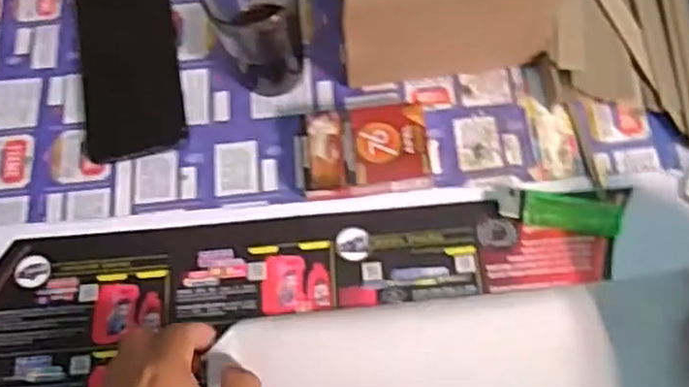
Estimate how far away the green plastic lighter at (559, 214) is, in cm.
50.2
